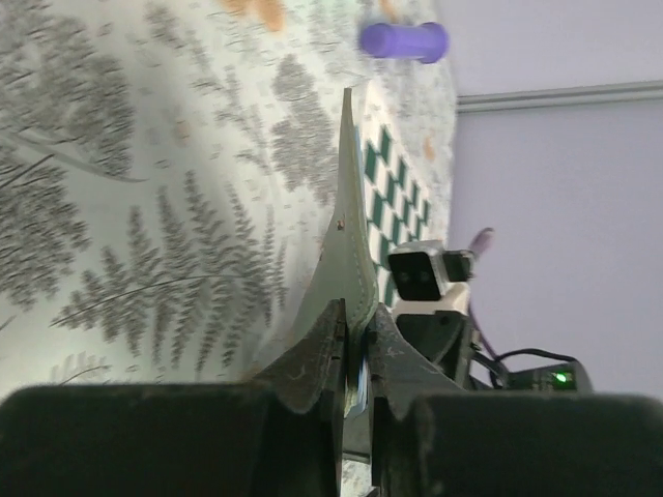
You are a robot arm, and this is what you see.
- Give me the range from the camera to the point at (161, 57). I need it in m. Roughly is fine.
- 0.20 meters
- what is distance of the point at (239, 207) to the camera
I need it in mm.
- 252 millimeters
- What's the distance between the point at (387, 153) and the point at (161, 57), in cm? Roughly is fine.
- 33 centimeters
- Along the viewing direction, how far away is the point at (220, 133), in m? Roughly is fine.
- 0.23 meters
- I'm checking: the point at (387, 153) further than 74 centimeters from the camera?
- no
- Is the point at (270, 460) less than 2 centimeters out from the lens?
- no
